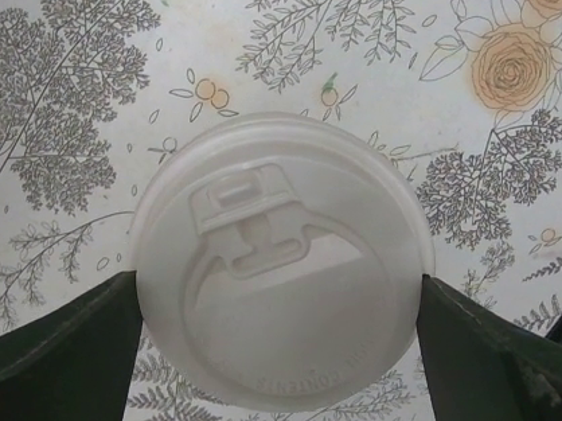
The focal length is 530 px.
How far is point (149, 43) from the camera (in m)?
0.240
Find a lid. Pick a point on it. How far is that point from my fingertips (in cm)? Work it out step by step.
Where the fingertips would meet: pixel (280, 288), depth ≈ 14.9 cm
Lid: pixel (283, 249), depth ≈ 13.9 cm
Ahead = object depth − fingertip depth = 13.9 − 14.9 = -1.0 cm
Right of the fingertips ≈ 0.1 cm
Down from the fingertips ≈ -1.1 cm
Distance = √(ahead² + right² + down²) = √((-1.0)² + 0.1² + (-1.1)²) = 1.5 cm
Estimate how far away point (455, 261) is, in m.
0.283
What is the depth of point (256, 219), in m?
0.136
